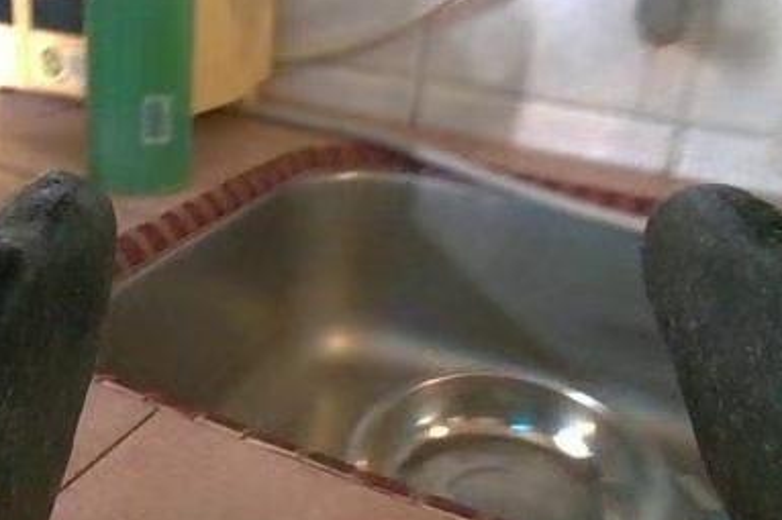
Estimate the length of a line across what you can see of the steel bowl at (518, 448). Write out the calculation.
Physical size ≈ 14.5 cm
Edge pixels: (389, 399), (673, 508)
Size in pixels = √((673 − 389)² + (508 − 399)²) = 304 px
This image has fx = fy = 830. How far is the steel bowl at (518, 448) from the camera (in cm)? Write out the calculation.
Distance = focal length × physical size / size in pixels = 830 × 14.5 / 304 = 39.6 cm
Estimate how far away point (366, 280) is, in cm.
57.9
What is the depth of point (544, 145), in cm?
61.1
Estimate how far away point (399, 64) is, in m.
0.642
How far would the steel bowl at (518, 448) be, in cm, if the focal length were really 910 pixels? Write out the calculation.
Distance = focal length × physical size / size in pixels = 910 × 14.5 / 304 = 43.4 cm
